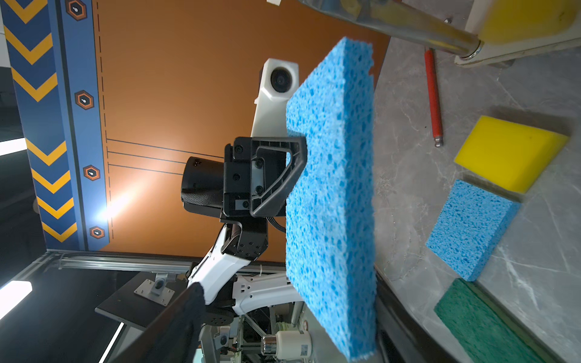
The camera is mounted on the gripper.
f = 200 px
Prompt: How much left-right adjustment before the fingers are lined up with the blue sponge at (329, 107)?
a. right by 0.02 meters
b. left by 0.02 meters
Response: a

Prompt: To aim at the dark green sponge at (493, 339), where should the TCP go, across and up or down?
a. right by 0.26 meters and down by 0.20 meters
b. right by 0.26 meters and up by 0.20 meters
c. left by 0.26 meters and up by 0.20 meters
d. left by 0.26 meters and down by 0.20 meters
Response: a

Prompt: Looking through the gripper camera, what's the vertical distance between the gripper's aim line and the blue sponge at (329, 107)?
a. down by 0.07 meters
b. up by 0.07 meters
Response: b

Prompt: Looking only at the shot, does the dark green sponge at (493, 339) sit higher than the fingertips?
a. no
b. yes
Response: a

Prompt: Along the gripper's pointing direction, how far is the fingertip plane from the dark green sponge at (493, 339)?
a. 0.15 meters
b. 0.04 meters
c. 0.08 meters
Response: c

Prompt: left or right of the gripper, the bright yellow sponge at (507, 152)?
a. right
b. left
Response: a

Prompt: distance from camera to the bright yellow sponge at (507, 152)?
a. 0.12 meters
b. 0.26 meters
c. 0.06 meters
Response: b

